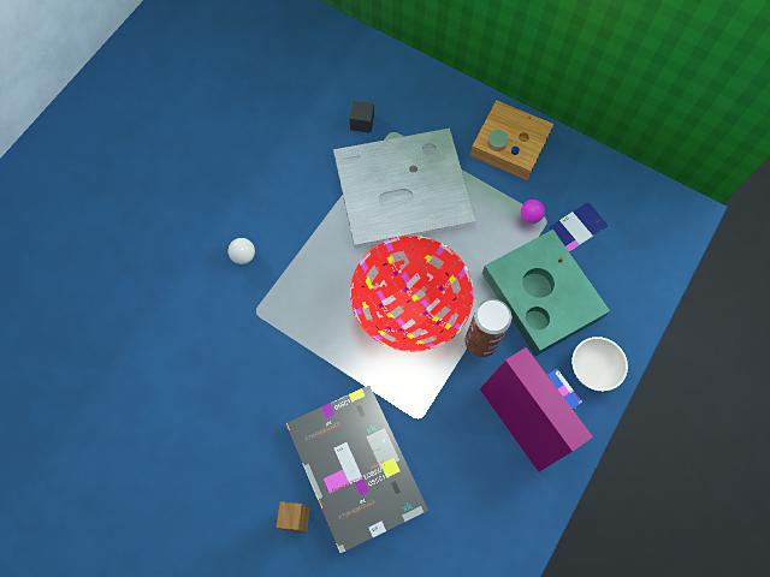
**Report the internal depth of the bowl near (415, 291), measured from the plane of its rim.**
7.0 centimetres

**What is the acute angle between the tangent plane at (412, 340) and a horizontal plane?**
50°

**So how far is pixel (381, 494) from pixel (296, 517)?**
15.0 centimetres

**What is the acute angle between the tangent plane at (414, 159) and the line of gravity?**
89°

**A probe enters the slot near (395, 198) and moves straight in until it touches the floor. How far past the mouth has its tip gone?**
0.6 centimetres

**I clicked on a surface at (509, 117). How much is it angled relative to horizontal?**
0°

